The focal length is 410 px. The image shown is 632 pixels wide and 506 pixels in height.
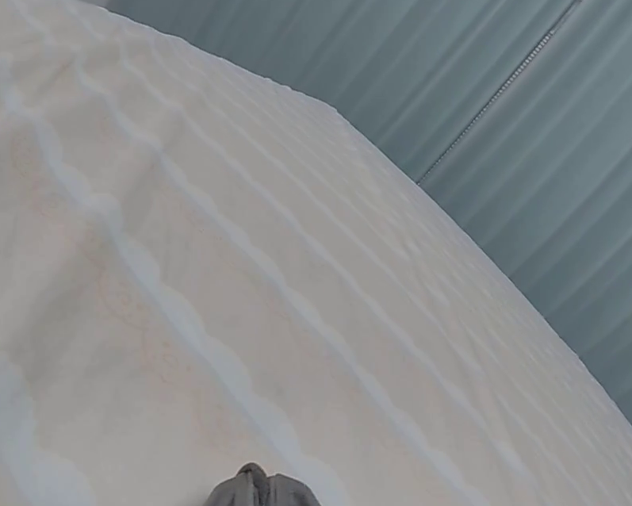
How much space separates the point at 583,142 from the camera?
1.13 metres

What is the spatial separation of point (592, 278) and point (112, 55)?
4.499 feet

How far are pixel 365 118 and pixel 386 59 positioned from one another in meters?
0.20

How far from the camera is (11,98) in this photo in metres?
0.18

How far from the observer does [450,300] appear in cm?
44.2

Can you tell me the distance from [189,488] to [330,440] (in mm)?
69

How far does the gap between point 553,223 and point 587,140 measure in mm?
268

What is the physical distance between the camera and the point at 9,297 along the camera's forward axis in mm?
104

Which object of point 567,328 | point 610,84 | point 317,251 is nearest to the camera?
point 317,251

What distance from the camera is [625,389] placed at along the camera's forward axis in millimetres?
1189

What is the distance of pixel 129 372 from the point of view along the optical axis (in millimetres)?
118

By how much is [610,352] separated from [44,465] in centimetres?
153.9

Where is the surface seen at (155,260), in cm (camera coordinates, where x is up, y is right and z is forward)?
(-0.3, -6.8, 16.6)

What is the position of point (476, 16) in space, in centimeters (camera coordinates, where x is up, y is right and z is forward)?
(73.0, 51.1, 116.3)

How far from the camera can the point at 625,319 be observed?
3.800 ft

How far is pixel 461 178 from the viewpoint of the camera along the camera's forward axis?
126.7cm

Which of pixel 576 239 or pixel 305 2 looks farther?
pixel 305 2

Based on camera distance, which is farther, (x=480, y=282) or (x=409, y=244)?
(x=480, y=282)

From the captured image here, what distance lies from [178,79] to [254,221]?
0.754 feet

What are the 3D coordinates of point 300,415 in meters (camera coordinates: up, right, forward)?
(-0.064, -0.005, 0.157)

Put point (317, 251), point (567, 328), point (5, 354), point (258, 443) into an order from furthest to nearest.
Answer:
point (567, 328) > point (317, 251) > point (258, 443) > point (5, 354)

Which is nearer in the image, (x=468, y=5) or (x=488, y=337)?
(x=488, y=337)

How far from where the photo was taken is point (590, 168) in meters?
1.13
